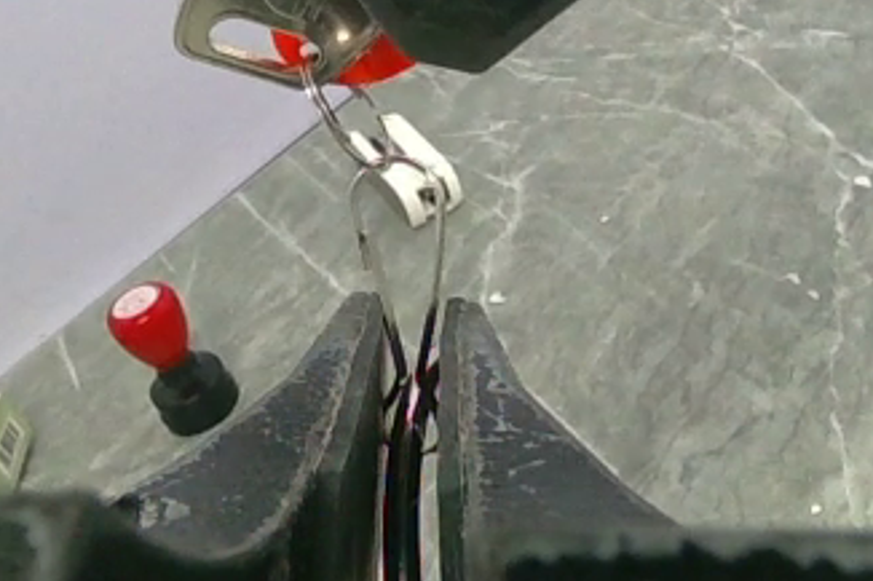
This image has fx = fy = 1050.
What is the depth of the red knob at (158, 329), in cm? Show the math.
Physical size ≈ 4.3 cm
Opposite edges: (123, 295), (186, 357)
Size in the image = √((186 − 123)² + (357 − 295)²) = 88 px
Distance from the camera = focal length × physical size / size in the image = 1050 × 4.3 / 88 = 51.3 cm
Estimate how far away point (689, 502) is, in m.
0.407
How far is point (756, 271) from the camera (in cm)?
50.1
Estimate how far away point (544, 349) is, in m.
0.502
